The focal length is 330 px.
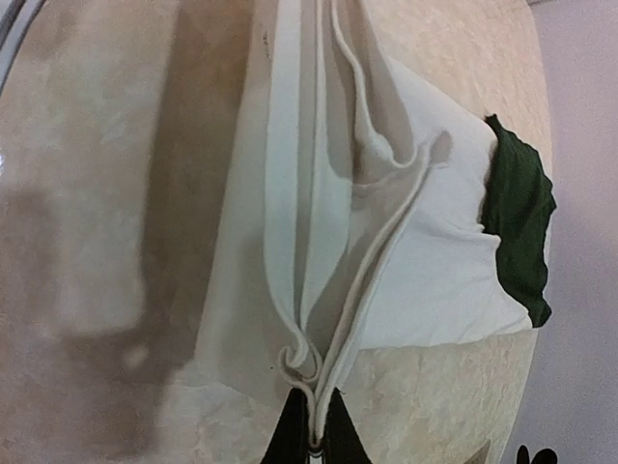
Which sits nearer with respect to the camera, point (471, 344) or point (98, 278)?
point (98, 278)

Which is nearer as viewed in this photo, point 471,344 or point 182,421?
point 182,421

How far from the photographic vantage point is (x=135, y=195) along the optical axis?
0.152 meters

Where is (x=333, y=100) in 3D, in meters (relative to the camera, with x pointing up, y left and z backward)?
(0.080, -0.014, -0.192)

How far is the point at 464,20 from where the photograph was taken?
32.6 centimetres

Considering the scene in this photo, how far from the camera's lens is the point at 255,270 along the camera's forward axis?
0.465 feet

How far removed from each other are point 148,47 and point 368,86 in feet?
0.471

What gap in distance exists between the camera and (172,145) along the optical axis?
0.162m

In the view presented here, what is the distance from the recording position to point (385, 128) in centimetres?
21.5

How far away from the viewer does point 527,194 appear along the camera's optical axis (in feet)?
1.228

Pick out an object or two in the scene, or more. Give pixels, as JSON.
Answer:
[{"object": "white cloth", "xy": [319, 243]}]

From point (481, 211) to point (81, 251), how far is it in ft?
1.136

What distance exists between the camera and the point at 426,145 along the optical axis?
25.8 centimetres

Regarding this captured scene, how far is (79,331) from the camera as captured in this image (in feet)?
0.445

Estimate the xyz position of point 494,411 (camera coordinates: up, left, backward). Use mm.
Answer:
(-273, -279, -394)

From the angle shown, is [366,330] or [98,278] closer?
[98,278]

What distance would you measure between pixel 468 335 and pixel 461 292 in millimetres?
48
